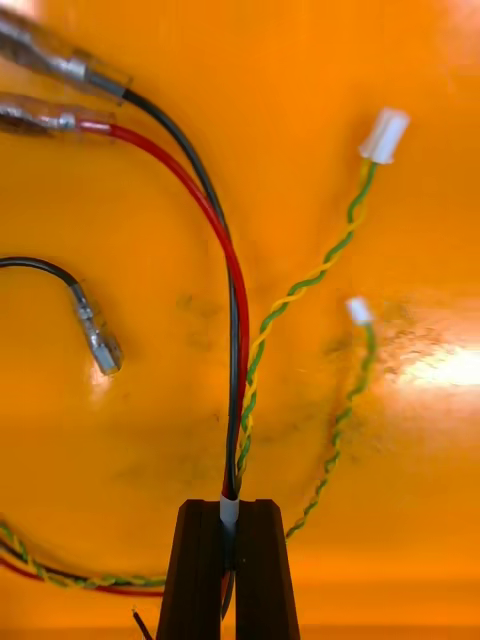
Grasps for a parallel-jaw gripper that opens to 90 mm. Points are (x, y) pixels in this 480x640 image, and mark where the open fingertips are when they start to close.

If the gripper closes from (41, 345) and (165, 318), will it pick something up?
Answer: Yes

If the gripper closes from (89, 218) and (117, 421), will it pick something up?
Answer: No

